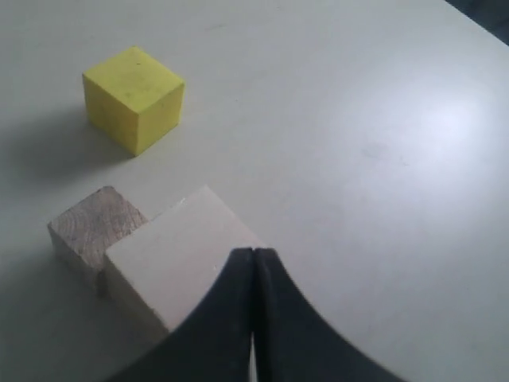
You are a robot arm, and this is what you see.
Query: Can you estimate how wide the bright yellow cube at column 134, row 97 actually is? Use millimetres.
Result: 87 millimetres
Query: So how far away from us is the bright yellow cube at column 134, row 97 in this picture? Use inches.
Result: 12.4 inches
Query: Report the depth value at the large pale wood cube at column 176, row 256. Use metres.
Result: 0.236 metres
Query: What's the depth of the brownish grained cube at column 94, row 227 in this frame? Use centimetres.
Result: 25.9 centimetres
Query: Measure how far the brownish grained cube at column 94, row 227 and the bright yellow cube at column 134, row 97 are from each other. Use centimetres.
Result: 11.1 centimetres
